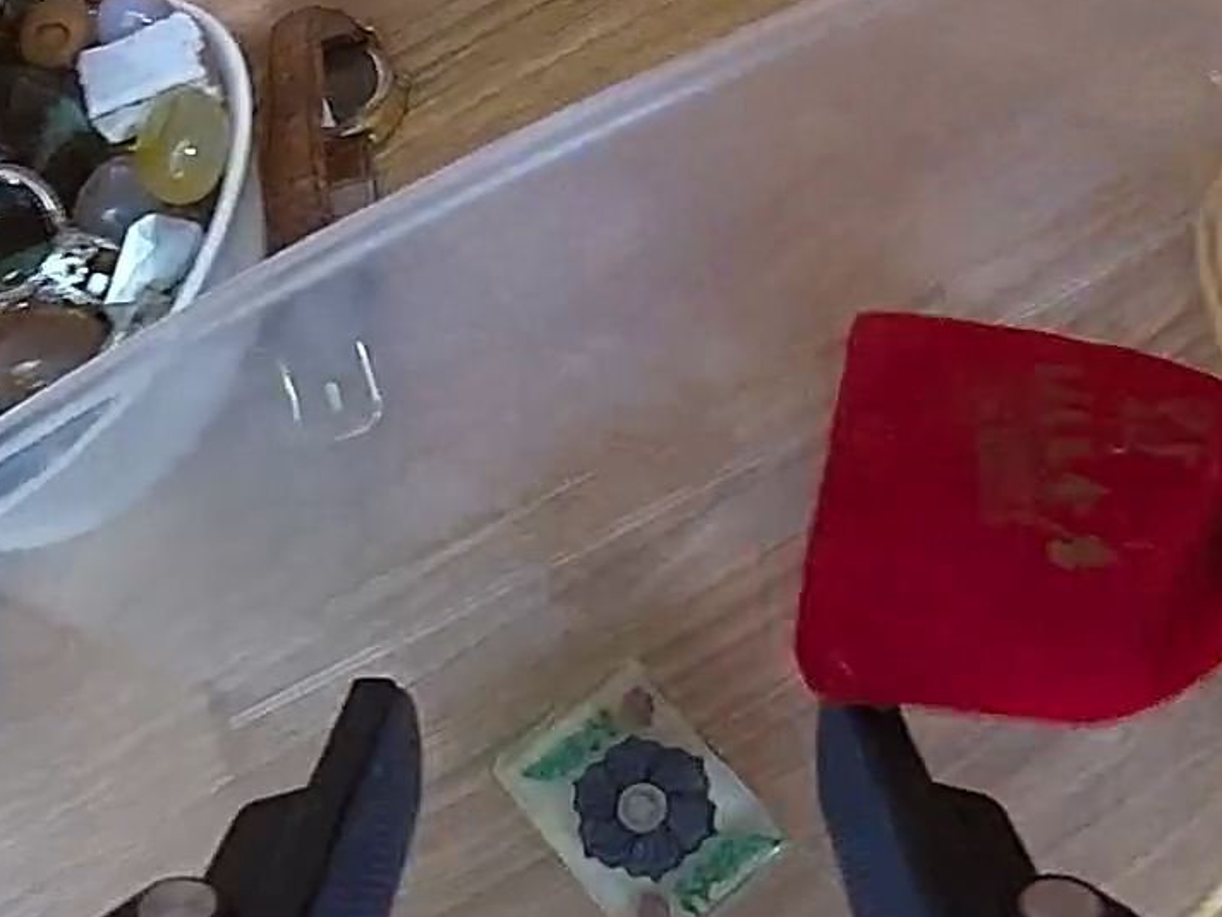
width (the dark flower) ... 0.02 m.
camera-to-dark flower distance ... 0.13 m.
